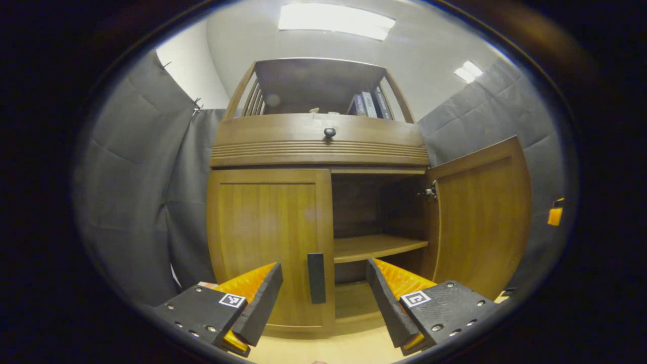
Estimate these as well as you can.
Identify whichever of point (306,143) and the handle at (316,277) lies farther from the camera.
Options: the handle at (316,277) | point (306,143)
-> point (306,143)
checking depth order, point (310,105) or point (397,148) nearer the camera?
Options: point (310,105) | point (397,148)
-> point (397,148)
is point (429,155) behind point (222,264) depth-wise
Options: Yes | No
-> Yes
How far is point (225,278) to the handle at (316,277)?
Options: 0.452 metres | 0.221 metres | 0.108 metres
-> 0.221 metres
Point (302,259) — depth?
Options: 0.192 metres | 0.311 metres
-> 0.311 metres
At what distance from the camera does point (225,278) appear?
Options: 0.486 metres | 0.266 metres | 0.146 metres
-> 0.266 metres
